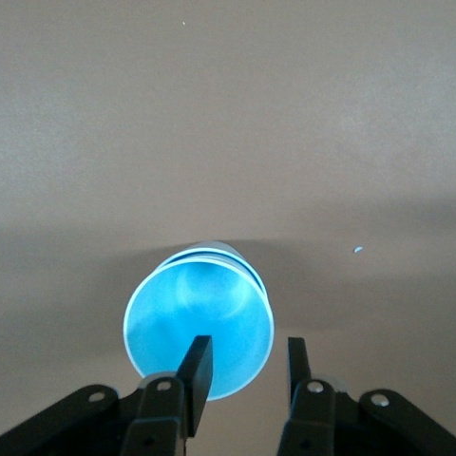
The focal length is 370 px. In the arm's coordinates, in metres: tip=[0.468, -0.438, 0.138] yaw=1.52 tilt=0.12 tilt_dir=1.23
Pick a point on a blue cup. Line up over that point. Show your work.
Blue cup: at (204, 292)
Spot straight below the gripper: (240, 293)
Gap right in the image ≈ -0.028 m
Gap up in the image ≈ 0.002 m
Image right, in the arm's axes = (cos(yaw), sin(yaw)) = (cos(1.52), sin(1.52)) = (0.051, 0.999)
Image up, in the arm's axes = (-sin(yaw), cos(yaw)) = (-0.999, 0.051)
Move = gap right · image right + gap up · image up = -0.028 · (0.051, 0.999) + 0.002 · (-0.999, 0.051) = (-0.003, -0.028) m
Goal = tip + move = (0.468, -0.438) + (-0.003, -0.028) = (0.465, -0.466) m
Length of the move = √((-0.003)² + (-0.028)²) = 0.028 m
Lined up before moving (within 0.02 m)? 0.028 ≥ 0.02, so no
